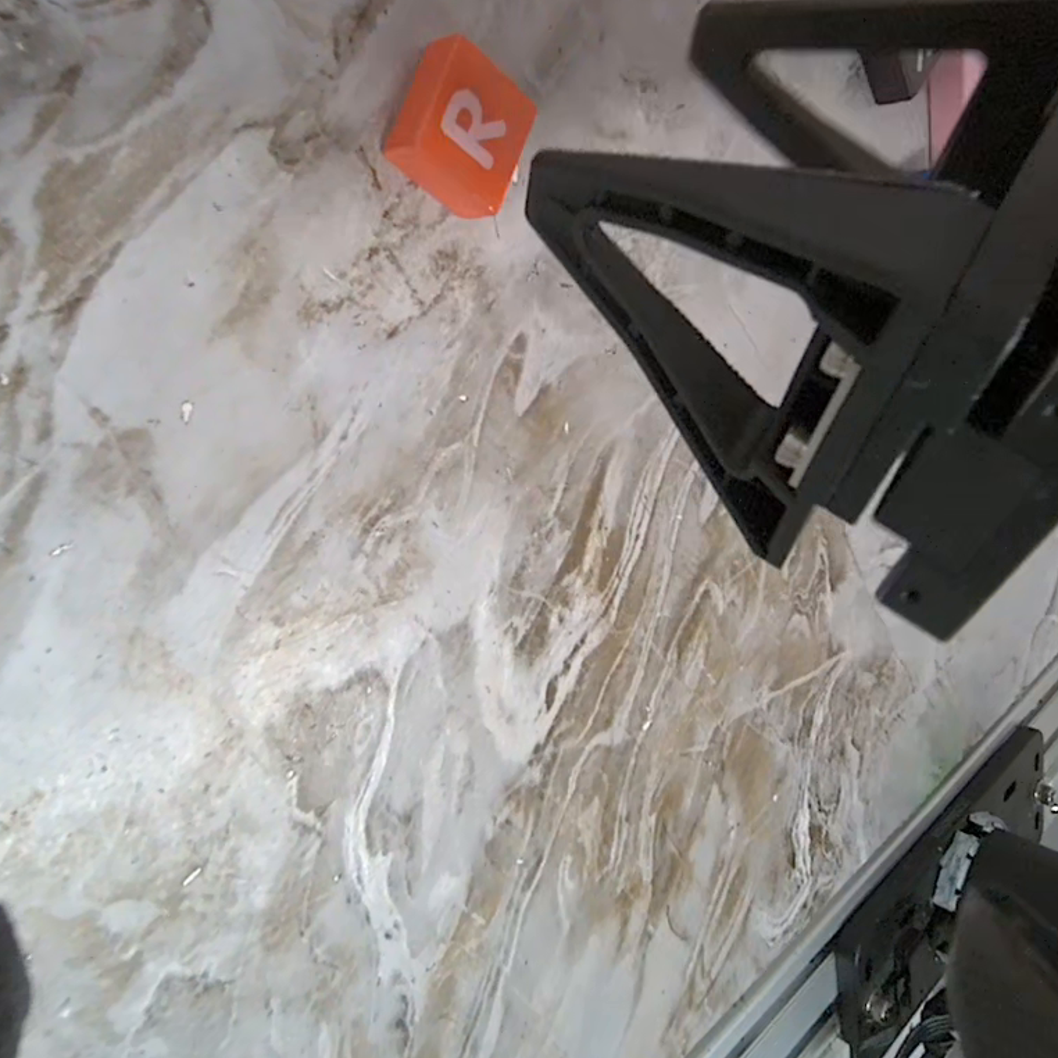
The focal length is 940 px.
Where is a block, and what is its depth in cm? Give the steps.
Location: (460, 135)
Edges: (432, 197), (493, 63)
Size in the image = sqrt((493 - 432)**2 + (197 - 63)**2) = 147 px
Actual size ~ 3.5 cm
Distance from the camera = focal length * actual size / size in the image = 940 * 3.5 / 147 = 22.4 cm
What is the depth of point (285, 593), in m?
0.221
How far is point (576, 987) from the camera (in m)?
0.299
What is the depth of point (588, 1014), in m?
0.304
